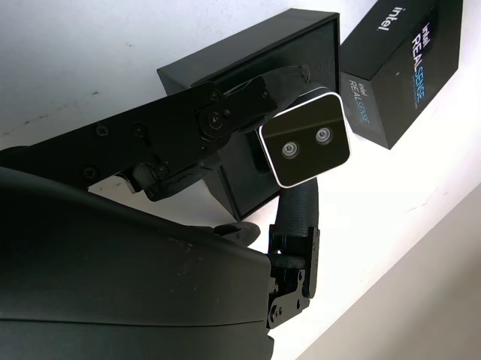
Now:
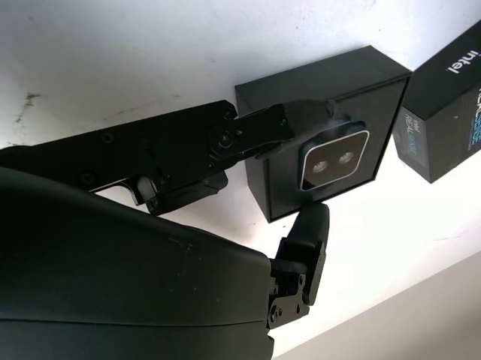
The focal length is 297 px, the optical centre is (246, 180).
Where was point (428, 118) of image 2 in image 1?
[373, 78]
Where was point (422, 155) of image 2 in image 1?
[374, 121]
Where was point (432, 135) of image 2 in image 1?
[380, 95]
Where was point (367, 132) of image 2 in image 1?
moved
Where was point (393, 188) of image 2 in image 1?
[354, 164]
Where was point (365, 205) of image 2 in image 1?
[332, 187]
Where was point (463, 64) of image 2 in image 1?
[391, 21]
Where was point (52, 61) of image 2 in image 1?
out of view
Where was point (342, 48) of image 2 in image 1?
[270, 18]
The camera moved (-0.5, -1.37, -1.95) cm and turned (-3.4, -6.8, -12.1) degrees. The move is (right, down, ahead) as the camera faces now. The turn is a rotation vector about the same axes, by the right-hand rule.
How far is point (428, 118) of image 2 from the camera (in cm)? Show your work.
Match in image 1: (373, 78)
Lens distortion: small
With the camera's turn undone = (373, 78) rotated by (3.4, 6.8, 12.1) degrees = (443, 86)
Parallax in y = 86 - 118 = -32 px
Pixels from centre = 86 - 180 = -94 px
Depth = (focal length * move down - pixels from centre * move ahead) / parallax = (297 * (-1.37) - (-94) * (-1.95)) / (-32) = (-406.89 - 183.3) / (-32) = -590.19 / (-32) = 18.4 cm
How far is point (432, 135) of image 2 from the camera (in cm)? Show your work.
Match in image 1: (380, 95)
Lens distortion: small
With the camera's turn undone = (380, 95) rotated by (3.4, 6.8, 12.1) degrees = (446, 106)
Parallax in y = 106 - 135 = -29 px
Pixels from centre = 106 - 180 = -74 px
Depth = (focal length * move down - pixels from centre * move ahead) / parallax = (297 * (-1.37) - (-74) * (-1.95)) / (-29) = (-406.89 - 144.3) / (-29) = -551.19 / (-29) = 19.0 cm
